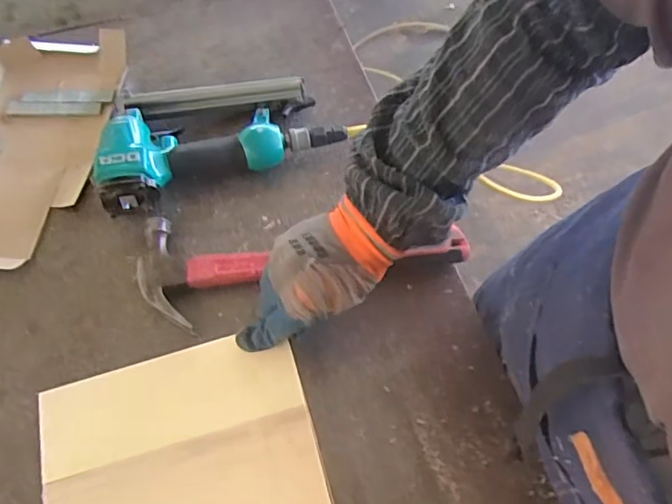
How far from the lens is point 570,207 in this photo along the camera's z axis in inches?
60.33

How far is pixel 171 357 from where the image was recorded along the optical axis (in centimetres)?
52.4

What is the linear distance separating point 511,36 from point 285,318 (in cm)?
27.4

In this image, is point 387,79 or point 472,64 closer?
point 472,64

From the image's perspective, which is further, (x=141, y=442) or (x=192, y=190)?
(x=192, y=190)

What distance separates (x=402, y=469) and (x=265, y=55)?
51.4 centimetres

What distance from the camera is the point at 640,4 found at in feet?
1.031

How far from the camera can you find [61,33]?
0.748m

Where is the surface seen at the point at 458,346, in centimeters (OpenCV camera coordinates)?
(11.9, 9.2, 55.7)

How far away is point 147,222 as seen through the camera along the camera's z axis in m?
0.583

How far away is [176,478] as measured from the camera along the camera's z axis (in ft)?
1.568

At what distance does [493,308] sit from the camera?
59.2 centimetres

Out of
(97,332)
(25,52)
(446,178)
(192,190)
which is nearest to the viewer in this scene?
(446,178)

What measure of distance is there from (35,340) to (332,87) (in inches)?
17.22

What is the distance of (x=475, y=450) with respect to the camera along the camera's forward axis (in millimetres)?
510

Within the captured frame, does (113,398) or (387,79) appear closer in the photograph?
(113,398)

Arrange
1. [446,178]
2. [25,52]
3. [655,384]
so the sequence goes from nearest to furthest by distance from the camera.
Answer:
[655,384] → [446,178] → [25,52]

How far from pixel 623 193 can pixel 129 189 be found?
0.449 meters

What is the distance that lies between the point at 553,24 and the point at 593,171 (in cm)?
134.9

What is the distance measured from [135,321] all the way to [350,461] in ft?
0.813

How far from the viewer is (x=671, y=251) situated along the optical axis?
277 mm

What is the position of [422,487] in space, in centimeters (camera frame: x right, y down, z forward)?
(7.4, 20.4, 49.4)

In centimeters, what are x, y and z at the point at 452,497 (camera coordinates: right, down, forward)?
(10.0, 20.9, 48.8)
